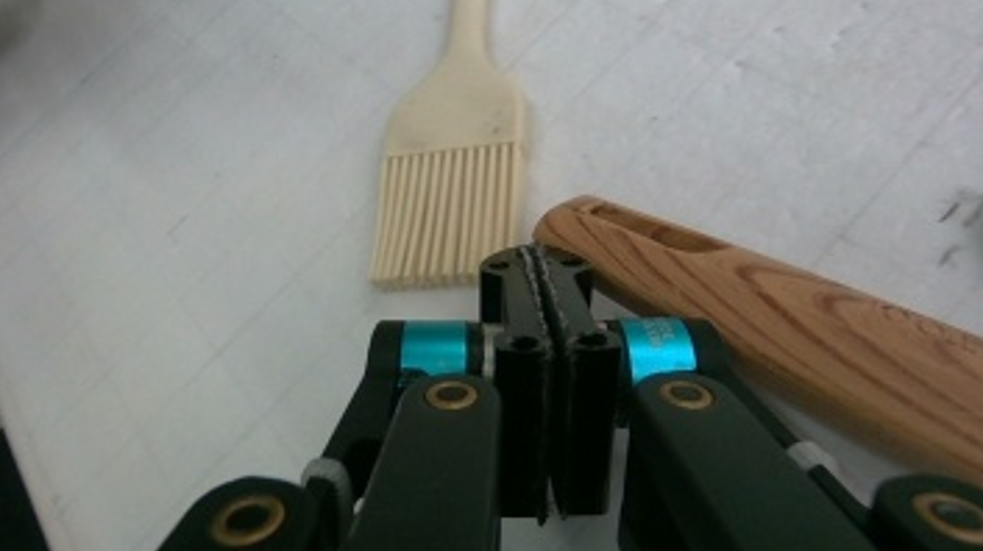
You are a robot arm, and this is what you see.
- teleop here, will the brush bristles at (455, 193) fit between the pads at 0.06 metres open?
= yes
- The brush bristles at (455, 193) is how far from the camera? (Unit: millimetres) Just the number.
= 120
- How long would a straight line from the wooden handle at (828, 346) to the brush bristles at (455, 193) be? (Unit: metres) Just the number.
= 0.069
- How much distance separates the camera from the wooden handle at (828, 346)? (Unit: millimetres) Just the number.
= 87
